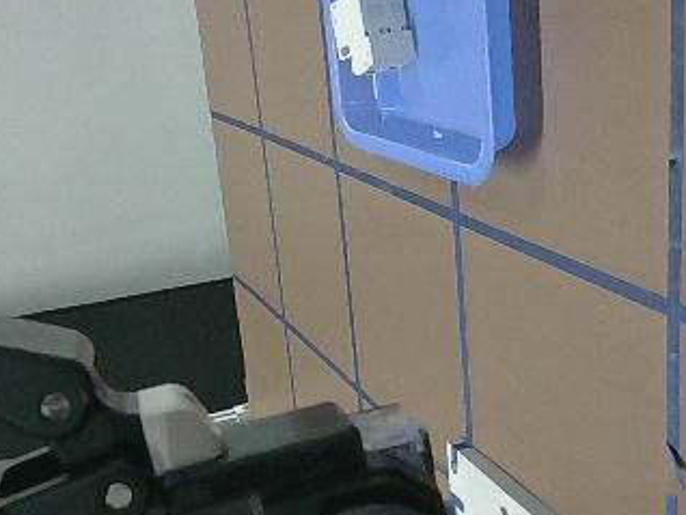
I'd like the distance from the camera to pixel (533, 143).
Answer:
62.3 cm
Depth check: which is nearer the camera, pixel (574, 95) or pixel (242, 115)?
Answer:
pixel (574, 95)
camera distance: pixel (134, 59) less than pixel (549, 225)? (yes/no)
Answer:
no
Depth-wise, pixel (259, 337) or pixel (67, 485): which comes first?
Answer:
pixel (67, 485)
